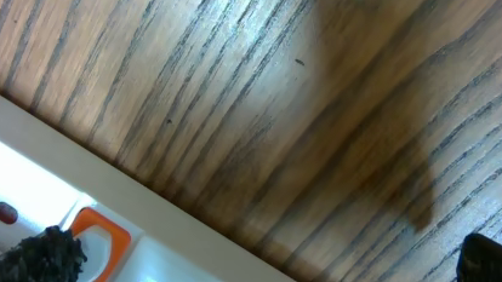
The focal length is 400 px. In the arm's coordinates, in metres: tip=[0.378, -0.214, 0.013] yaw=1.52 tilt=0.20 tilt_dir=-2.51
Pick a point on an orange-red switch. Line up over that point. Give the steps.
Orange-red switch: at (109, 237)
Spot straight below the gripper: (278, 208)
Error right in the image: about -0.042 m
Error up in the image: about -0.001 m
Image right, in the arm's axes = (cos(yaw), sin(yaw)) = (cos(1.52), sin(1.52)) = (0.051, 0.999)
Image up, in the arm's axes = (-sin(yaw), cos(yaw)) = (-0.999, 0.051)
Move = error right * image right + error up * image up = -0.042 * (0.051, 0.999) + (-0.001) * (-0.999, 0.051) = (-0.001, -0.042) m
Target = tip + move = (0.378, -0.214) + (-0.001, -0.042) = (0.377, -0.256) m
Distance to move = sqrt((-0.001)^2 + (-0.042)^2) = 0.042 m
Already lined up (within 0.02 m)? 0.042 >= 0.02, so no
